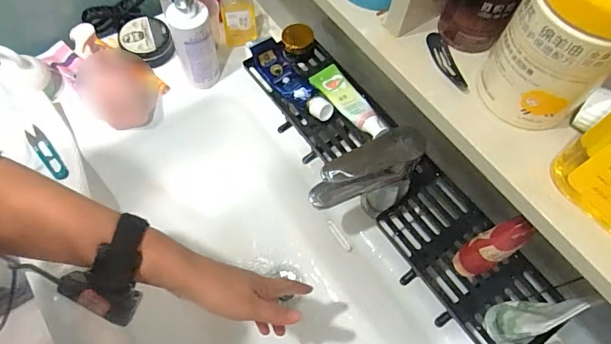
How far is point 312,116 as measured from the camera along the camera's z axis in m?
0.56

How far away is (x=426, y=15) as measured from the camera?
0.33 metres

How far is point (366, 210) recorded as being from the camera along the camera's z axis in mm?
599

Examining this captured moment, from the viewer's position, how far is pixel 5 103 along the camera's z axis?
628mm

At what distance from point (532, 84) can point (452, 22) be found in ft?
0.29

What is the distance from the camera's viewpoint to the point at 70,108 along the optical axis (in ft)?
2.19

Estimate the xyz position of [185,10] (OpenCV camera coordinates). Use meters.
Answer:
(-0.167, -0.223, 0.585)

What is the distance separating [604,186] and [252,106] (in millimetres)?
517

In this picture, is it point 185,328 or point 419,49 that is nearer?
point 419,49

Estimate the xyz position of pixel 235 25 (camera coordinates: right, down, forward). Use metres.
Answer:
(-0.114, -0.238, 0.687)

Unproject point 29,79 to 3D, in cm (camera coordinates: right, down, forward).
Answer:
(-40.3, -13.6, 61.7)

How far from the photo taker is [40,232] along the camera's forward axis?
1.106ft

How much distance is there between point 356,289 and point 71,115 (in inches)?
20.73

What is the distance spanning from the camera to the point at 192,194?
0.72 meters

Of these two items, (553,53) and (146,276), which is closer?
(553,53)

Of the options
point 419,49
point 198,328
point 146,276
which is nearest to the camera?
point 419,49

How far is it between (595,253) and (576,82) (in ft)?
0.36

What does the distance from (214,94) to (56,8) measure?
30.9cm

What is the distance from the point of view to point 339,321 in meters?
0.66

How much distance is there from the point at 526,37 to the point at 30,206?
371mm

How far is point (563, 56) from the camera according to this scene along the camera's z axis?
23.9cm

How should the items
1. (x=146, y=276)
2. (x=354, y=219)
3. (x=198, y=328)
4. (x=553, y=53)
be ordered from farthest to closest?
(x=198, y=328)
(x=354, y=219)
(x=146, y=276)
(x=553, y=53)

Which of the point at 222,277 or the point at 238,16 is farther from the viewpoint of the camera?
the point at 238,16
